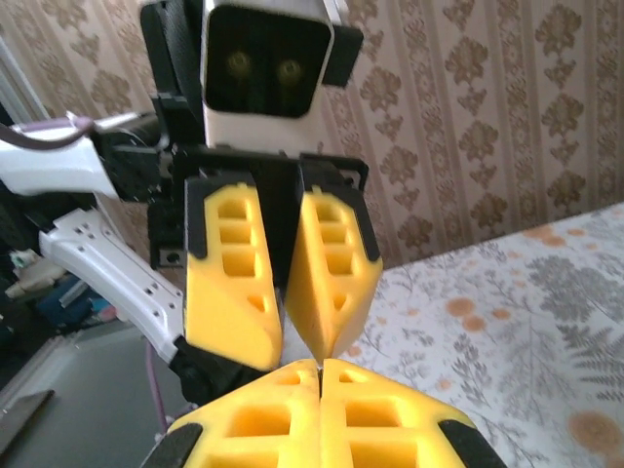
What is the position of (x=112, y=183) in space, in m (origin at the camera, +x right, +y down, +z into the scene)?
(-0.150, -0.037, 0.281)

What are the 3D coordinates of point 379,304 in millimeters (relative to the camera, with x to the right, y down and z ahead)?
(102, 112, 602)

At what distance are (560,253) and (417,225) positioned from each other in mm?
239

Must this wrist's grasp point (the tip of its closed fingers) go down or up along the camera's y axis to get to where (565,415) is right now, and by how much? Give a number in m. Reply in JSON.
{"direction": "down", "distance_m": 0.140}

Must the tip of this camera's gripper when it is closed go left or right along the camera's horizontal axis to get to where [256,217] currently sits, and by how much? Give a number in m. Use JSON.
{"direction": "left", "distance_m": 0.022}

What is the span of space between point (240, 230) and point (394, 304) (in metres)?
0.498

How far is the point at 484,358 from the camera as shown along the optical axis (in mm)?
450

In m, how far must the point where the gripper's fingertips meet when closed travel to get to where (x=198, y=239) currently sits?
0.058

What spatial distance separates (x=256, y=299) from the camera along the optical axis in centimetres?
11.4

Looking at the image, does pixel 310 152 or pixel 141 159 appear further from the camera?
pixel 141 159

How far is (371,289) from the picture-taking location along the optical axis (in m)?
0.130

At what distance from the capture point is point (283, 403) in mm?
70

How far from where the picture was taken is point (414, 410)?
66 millimetres

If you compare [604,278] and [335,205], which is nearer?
[335,205]

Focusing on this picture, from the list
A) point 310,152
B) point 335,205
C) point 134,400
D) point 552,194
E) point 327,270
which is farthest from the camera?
point 552,194

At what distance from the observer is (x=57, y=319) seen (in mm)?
881

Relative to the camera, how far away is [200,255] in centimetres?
11.7

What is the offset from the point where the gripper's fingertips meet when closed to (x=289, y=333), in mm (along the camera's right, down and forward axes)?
(-42, 124, 512)

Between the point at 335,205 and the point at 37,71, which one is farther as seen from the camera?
the point at 37,71

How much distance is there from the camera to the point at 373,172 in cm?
68.2

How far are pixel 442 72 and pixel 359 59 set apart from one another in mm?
136

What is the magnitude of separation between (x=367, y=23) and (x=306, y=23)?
530mm

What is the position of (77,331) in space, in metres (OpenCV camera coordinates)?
(-0.544, 0.225, 0.864)

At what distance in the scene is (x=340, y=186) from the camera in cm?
15.7

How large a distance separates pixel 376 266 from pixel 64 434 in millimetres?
660

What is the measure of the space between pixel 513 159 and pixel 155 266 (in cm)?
66.9

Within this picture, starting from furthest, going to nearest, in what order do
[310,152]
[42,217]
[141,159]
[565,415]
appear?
[42,217]
[565,415]
[141,159]
[310,152]
